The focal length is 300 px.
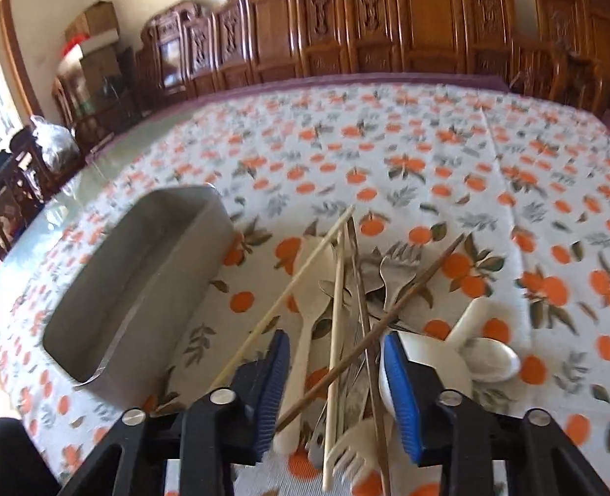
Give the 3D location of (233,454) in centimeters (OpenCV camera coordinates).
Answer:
(-1.9, 5.1, 6.2)

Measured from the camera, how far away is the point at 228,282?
10.04 inches

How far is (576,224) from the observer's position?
0.685ft

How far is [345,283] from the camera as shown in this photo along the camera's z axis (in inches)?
8.20

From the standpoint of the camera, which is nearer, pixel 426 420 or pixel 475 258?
pixel 426 420

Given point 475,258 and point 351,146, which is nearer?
point 475,258

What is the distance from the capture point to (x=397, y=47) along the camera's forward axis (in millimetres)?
1001

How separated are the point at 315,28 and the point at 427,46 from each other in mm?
488

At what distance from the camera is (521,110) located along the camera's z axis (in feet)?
1.349

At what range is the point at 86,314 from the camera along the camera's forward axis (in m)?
0.241

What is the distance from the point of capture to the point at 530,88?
0.645 metres

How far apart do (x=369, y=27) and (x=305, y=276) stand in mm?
1244

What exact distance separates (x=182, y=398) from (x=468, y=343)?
19.8 centimetres

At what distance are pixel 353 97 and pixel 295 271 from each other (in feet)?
1.491

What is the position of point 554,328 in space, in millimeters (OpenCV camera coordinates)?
(172, 54, 153)

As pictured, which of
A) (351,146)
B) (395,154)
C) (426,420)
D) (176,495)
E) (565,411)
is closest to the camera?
(426,420)

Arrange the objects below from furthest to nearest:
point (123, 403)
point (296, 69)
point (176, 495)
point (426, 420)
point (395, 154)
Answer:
point (296, 69), point (395, 154), point (123, 403), point (176, 495), point (426, 420)

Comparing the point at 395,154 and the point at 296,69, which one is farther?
the point at 296,69

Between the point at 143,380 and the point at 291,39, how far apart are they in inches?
56.22

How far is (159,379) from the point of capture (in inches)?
7.78

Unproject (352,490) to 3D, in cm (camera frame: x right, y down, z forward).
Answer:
(2.2, 12.9, 12.3)

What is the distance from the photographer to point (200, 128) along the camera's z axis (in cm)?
61.6

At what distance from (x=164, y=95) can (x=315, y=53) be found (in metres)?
1.026
